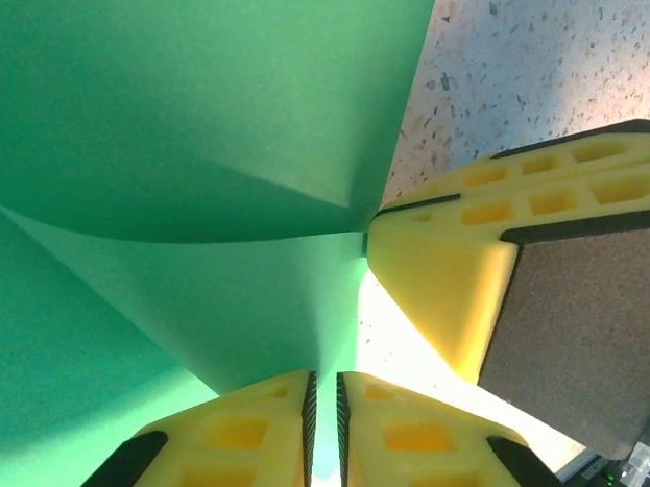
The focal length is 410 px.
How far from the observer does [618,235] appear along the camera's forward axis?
6.2 cm

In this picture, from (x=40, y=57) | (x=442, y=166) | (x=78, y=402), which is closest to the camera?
(x=40, y=57)

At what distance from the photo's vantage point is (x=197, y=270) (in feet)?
0.253

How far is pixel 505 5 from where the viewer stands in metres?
0.119

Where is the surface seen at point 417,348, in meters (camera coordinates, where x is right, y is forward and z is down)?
(0.034, 0.152, 0.039)

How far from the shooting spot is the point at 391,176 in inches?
4.54

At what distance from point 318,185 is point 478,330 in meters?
0.049

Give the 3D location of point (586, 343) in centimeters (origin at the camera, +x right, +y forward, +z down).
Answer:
(4.7, 7.3, 1.8)

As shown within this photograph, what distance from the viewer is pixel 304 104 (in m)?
0.091

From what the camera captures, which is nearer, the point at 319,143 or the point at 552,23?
the point at 319,143

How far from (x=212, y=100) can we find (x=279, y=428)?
0.061m

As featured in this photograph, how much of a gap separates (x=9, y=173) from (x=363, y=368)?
0.110 metres

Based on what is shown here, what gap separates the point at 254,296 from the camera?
85 millimetres

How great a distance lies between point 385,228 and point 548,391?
0.047 m

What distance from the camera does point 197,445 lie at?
6.2 cm

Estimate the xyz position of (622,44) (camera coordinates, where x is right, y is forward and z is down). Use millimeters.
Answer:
(122, 165, -82)

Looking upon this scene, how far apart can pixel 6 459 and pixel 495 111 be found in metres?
0.156

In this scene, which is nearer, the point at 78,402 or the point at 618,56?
the point at 78,402

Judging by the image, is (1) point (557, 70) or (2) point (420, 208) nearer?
(2) point (420, 208)

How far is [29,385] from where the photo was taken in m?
0.078

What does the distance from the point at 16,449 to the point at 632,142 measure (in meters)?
0.144

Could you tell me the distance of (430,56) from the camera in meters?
0.109

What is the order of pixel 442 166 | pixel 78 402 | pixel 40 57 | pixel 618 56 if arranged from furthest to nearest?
pixel 618 56 → pixel 442 166 → pixel 78 402 → pixel 40 57
